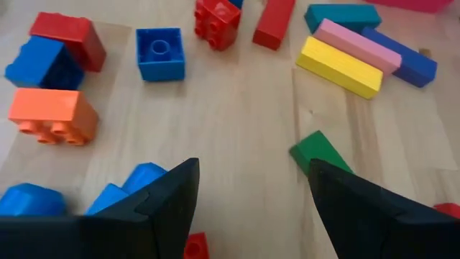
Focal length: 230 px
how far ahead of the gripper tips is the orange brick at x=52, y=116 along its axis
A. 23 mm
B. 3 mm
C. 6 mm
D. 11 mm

A.

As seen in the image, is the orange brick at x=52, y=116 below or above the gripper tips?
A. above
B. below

A.

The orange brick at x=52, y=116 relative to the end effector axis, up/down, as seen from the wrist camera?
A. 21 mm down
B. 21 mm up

B.

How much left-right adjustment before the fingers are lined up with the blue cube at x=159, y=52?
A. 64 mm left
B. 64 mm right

A.

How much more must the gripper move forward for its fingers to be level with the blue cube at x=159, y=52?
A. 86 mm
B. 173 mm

A.

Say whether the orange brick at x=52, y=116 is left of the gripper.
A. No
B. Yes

B.

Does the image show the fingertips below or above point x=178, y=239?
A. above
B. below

A.

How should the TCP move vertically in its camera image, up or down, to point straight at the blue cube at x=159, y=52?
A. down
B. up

B.

